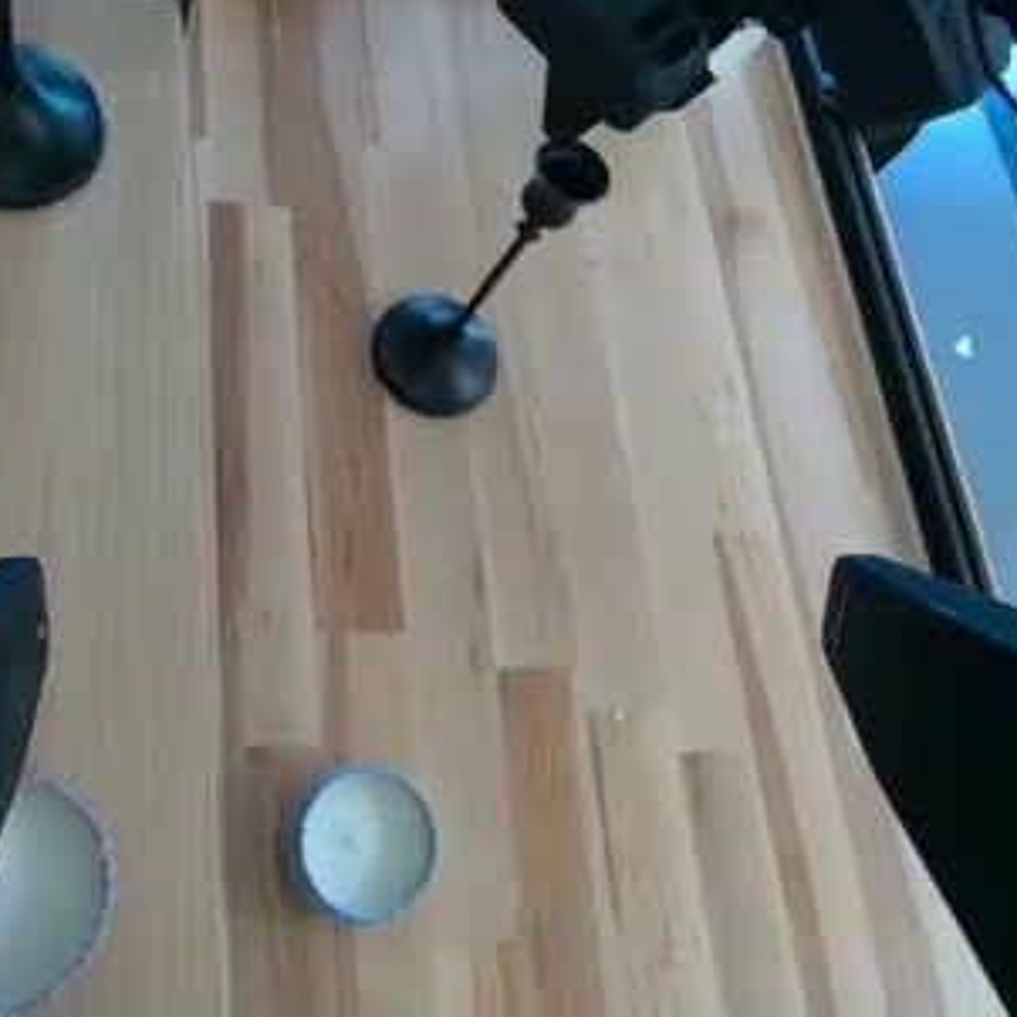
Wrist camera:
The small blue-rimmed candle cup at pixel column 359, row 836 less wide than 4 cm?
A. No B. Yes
A
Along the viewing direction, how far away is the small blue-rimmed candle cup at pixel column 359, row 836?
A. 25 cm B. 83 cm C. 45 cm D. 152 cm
C
